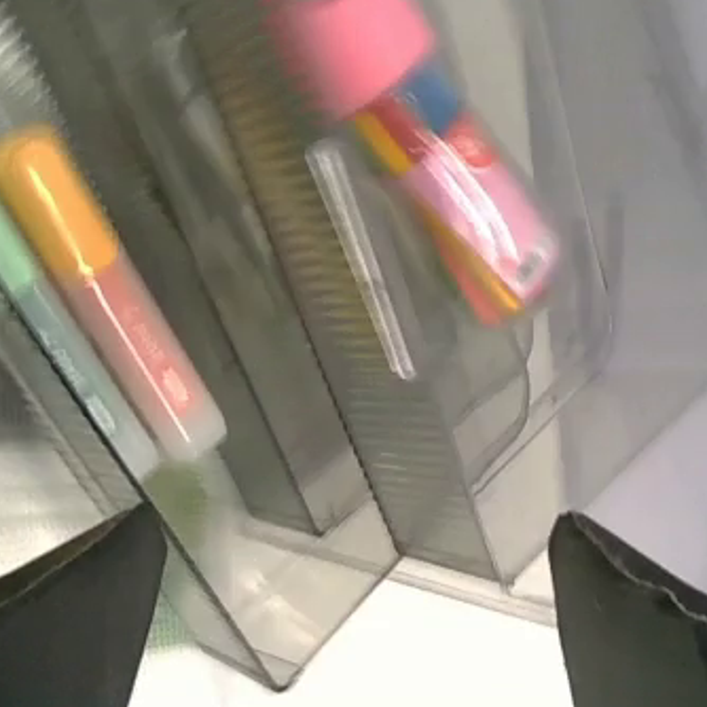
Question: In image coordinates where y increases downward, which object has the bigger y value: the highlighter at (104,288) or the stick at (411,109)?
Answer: the highlighter

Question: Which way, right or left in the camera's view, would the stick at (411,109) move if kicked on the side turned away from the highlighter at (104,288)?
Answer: left

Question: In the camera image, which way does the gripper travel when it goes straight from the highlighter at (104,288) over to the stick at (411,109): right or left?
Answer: right

